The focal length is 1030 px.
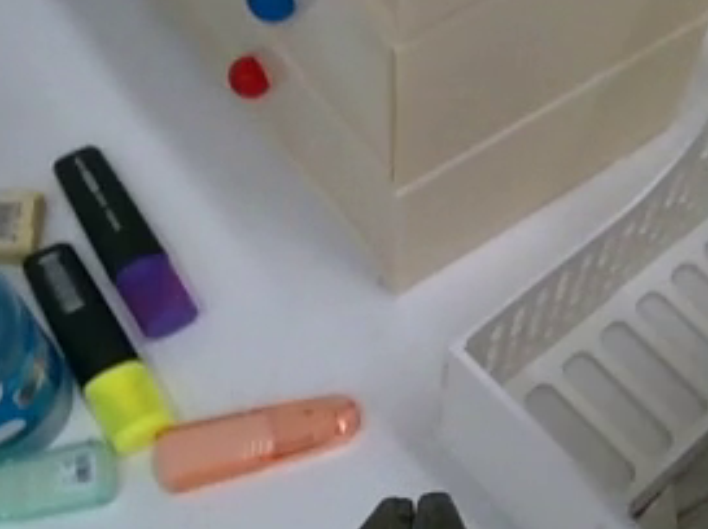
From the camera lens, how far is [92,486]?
1.356 ft

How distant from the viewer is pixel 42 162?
1.673ft

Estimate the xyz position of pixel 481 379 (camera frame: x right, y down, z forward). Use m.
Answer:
(0.044, 0.040, 0.352)

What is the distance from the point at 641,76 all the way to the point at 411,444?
18.8 centimetres

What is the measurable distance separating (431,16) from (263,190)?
0.189 metres

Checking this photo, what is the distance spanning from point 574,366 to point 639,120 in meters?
0.123

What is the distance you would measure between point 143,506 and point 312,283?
0.406 ft

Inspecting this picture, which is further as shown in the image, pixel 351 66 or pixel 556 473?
pixel 351 66

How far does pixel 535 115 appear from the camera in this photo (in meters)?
0.416

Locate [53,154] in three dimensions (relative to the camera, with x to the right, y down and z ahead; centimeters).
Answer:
(-14.2, -5.1, 51.2)

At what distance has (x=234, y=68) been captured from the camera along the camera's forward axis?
47.9 centimetres

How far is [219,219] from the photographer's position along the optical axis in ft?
1.611

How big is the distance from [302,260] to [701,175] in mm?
181

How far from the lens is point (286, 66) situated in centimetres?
43.4

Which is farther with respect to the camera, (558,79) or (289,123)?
(289,123)

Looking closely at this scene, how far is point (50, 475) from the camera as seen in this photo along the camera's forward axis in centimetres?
41.6

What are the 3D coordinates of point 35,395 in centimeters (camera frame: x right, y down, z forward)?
(-12.4, 5.2, 40.9)

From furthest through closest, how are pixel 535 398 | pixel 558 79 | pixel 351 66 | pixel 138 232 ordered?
pixel 138 232 > pixel 535 398 > pixel 558 79 > pixel 351 66

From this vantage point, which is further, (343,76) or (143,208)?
(143,208)

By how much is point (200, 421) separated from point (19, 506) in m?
0.078

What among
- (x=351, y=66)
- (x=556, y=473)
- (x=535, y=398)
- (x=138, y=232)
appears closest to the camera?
(x=556, y=473)

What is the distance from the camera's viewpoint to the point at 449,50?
346 millimetres

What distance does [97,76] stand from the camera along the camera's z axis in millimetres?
536
